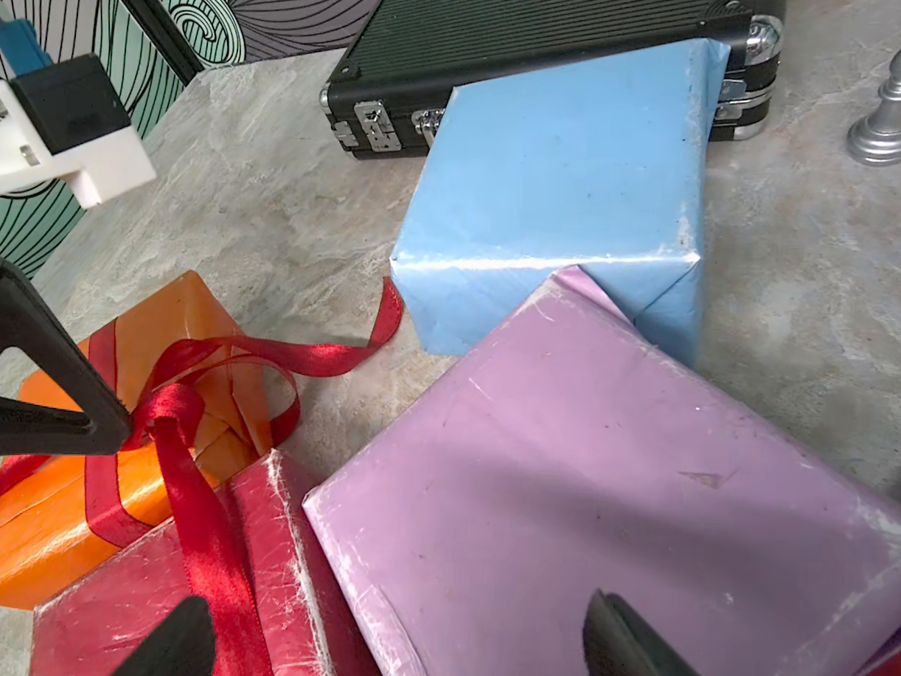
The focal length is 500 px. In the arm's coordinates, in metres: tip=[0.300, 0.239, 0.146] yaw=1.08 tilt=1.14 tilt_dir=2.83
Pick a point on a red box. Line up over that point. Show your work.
Red box: at (96, 623)
Where the gripper would land: (473, 664)
Error right in the image ≈ -0.158 m
Error up in the image ≈ 0.019 m
Image right, in the arm's axes = (cos(yaw), sin(yaw)) = (cos(1.08), sin(1.08)) = (0.471, 0.882)
Image up, in the arm's axes = (-sin(yaw), cos(yaw)) = (-0.882, 0.471)
Move = error right * image right + error up * image up = -0.158 * (0.471, 0.882) + 0.019 * (-0.882, 0.471) = (-0.091, -0.130) m
New position = tip + move = (0.300, 0.239) + (-0.091, -0.130) = (0.209, 0.109) m
Length of the move = sqrt((-0.091)^2 + (-0.130)^2) = 0.159 m
Already lined up (within 0.02 m)? 0.159 >= 0.02, so no
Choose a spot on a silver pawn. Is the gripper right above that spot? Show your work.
Silver pawn: at (887, 133)
Where the gripper would land: (473, 664)
Error right in the image ≈ 0.221 m
Error up in the image ≈ 0.214 m
Image right, in the arm's axes = (cos(yaw), sin(yaw)) = (cos(1.08), sin(1.08)) = (0.471, 0.882)
Image up, in the arm's axes = (-sin(yaw), cos(yaw)) = (-0.882, 0.471)
Move = error right * image right + error up * image up = 0.221 * (0.471, 0.882) + 0.214 * (-0.882, 0.471) = (-0.085, 0.296) m
New position = tip + move = (0.300, 0.239) + (-0.085, 0.296) = (0.215, 0.535) m
Length of the move = sqrt((-0.085)^2 + 0.296^2) = 0.308 m
Lined up (within 0.02 m)? 0.308 >= 0.02, so no
